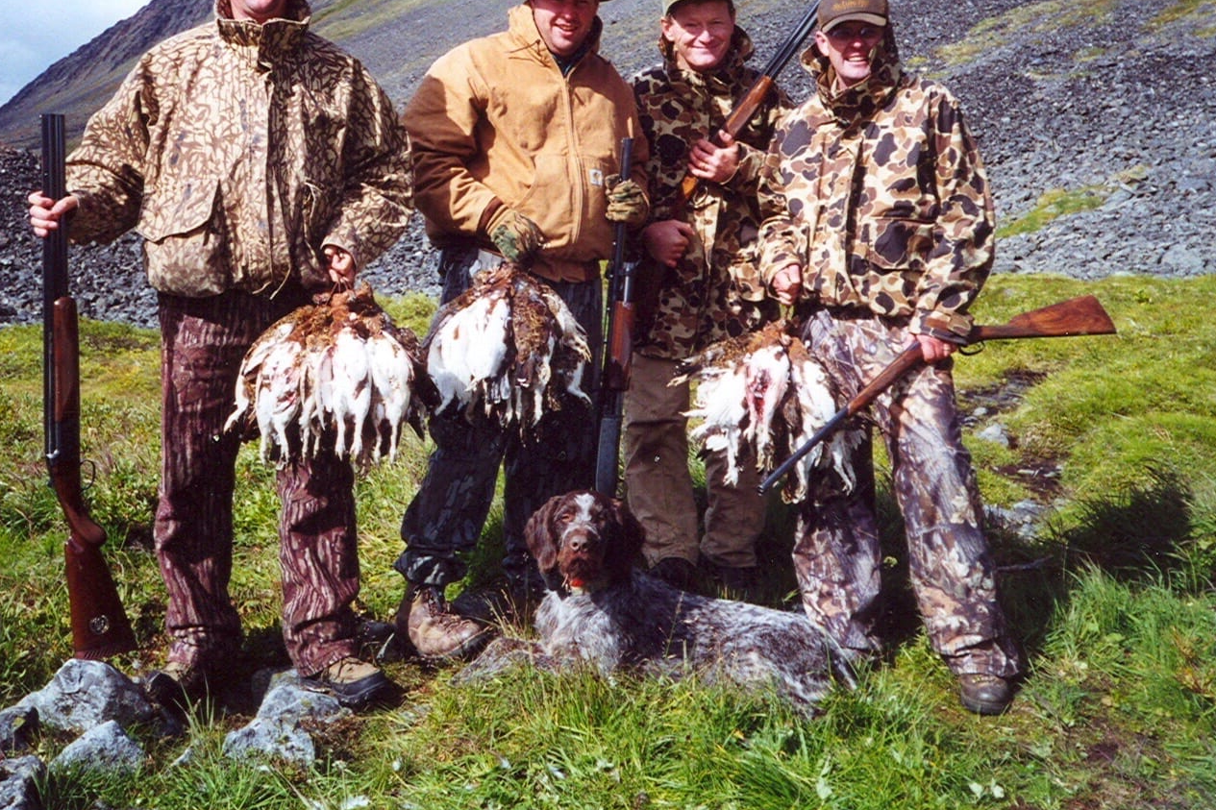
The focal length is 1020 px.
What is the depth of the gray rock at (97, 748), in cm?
372.3
